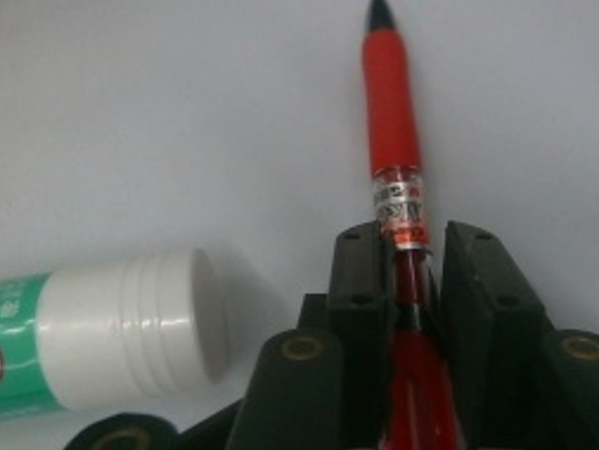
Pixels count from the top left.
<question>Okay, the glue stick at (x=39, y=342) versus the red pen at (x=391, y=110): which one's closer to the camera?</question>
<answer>The glue stick</answer>
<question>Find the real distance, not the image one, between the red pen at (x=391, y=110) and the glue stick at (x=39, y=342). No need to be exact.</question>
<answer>Approx. 3 inches</answer>
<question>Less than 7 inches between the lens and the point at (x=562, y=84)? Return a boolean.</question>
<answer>True</answer>
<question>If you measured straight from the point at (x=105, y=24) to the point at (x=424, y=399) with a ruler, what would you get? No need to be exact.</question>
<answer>Approx. 5 inches</answer>
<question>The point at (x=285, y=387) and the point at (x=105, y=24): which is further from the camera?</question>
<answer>The point at (x=105, y=24)</answer>
